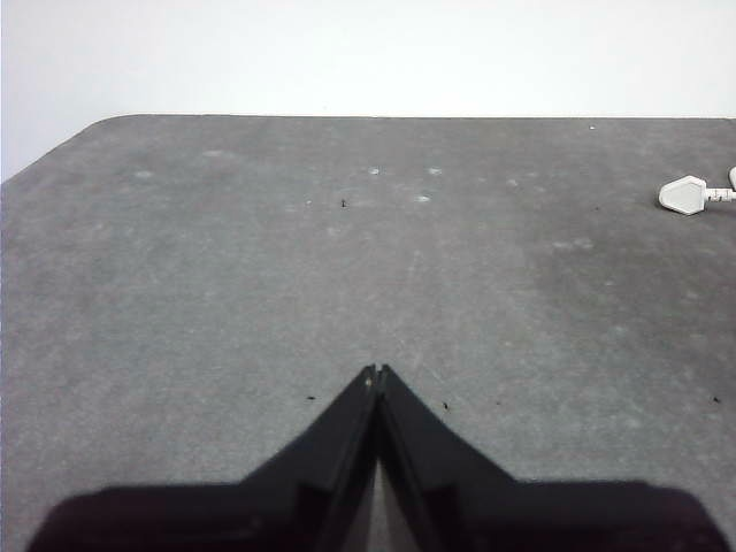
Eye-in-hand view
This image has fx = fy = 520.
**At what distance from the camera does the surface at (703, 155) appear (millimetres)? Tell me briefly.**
The camera is separated from the surface at (703, 155) by 588 mm.

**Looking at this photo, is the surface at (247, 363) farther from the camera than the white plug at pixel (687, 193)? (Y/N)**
N

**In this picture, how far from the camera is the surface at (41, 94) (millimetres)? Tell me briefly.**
The camera is separated from the surface at (41, 94) by 688 mm.

